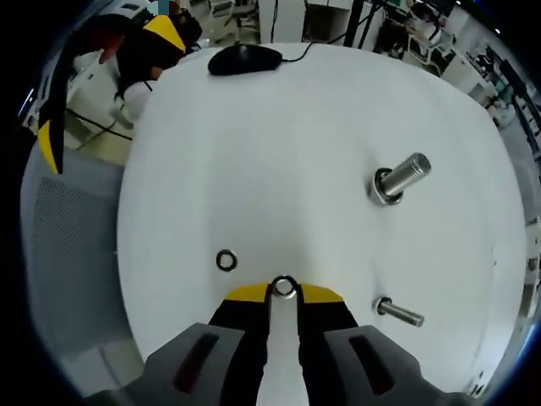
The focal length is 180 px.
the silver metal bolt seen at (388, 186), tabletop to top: 7 cm.
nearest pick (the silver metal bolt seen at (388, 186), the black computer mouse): The silver metal bolt.
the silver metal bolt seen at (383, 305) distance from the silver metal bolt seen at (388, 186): 10 cm.
